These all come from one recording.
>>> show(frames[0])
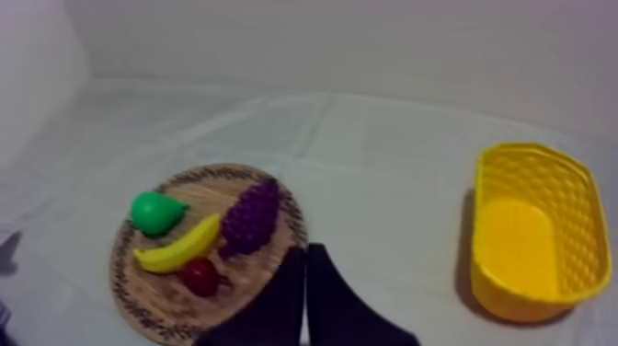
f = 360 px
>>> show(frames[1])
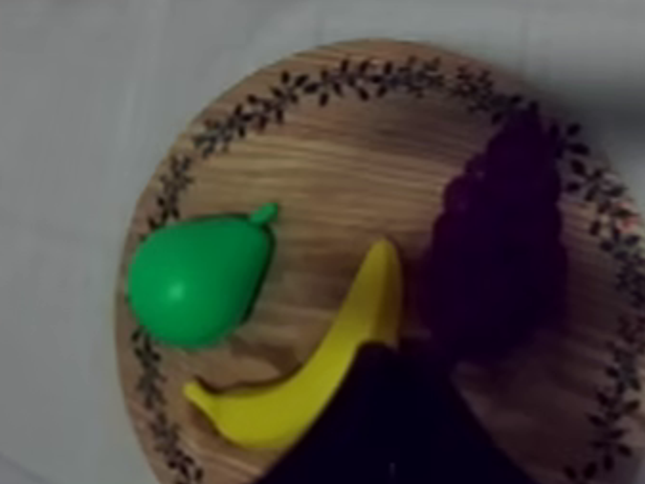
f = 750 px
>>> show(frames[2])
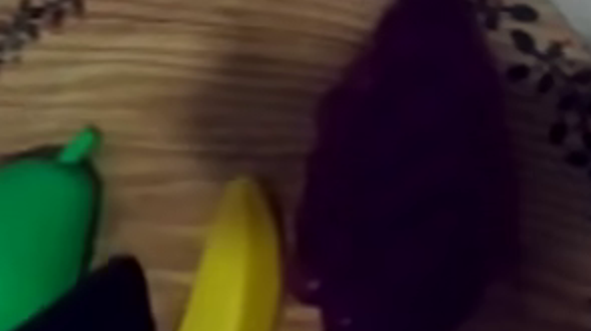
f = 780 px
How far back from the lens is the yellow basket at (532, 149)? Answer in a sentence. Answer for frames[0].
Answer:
It's 42.3 centimeters away.
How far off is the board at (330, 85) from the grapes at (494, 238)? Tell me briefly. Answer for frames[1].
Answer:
Estimated: 13.1 centimeters.
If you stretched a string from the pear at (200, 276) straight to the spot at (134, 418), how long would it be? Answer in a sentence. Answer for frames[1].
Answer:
It comes to 11.9 centimeters.
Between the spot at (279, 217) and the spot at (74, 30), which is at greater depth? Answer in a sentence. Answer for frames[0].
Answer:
The spot at (74, 30) is deeper.
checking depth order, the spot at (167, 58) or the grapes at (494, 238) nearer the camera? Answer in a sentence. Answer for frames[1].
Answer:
The grapes at (494, 238) are closer to the camera.
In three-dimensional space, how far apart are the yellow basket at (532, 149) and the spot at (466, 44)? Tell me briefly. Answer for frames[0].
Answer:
Best guess: 22.8 centimeters.
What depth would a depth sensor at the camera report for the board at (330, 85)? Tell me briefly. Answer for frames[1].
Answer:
Approximately 39.3 centimeters.
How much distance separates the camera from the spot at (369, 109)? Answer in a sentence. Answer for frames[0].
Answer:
The spot at (369, 109) sits about 65.0 centimeters away.
